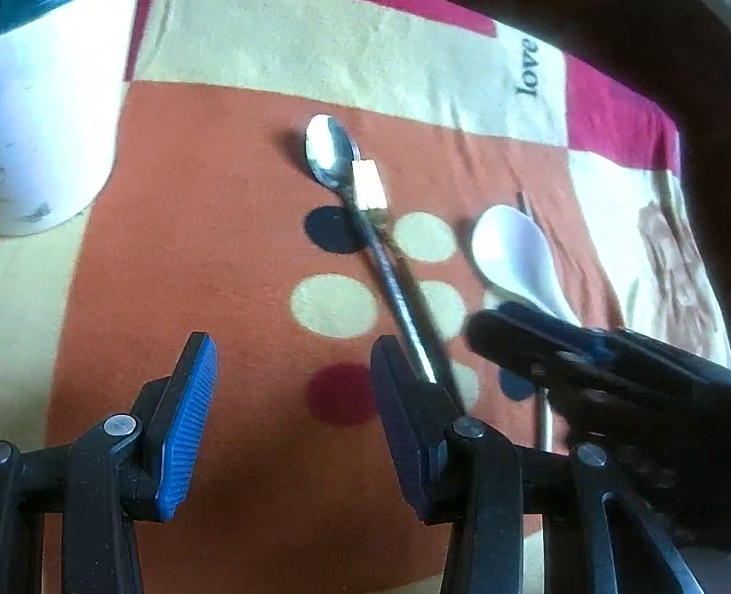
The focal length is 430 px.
Tell which is farther away: the surface at (x=29, y=412) or the surface at (x=266, y=50). Answer: surface at (x=266, y=50)
Please report the distance between the lens and the surface at (x=399, y=4). I need it in centimeters. Digits only. Answer: 25.4
Would the surface at (x=355, y=540) be more than 20 cm from the camera in this shot? Answer: Nope.
For this image, is the camera closer to the surface at (x=207, y=442) or not, when compared with the surface at (x=129, y=442)? Answer: Nope.
